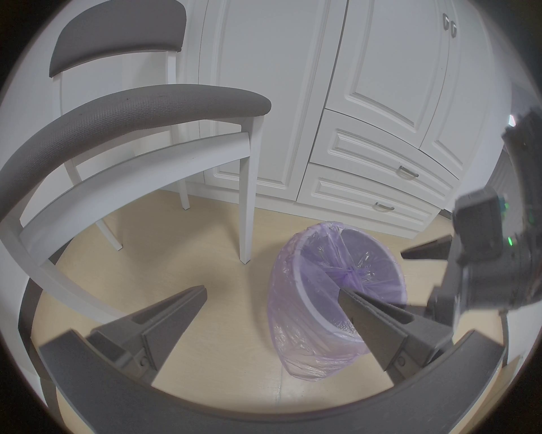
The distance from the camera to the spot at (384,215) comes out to 58.7 cm.
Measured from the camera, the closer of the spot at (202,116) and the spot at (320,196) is the spot at (202,116).
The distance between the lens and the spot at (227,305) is 36.0 cm.
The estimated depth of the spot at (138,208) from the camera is 55.3 cm.
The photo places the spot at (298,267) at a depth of 21.9 cm.
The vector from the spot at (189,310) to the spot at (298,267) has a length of 17.4 cm.
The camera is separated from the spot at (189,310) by 7.3 cm.
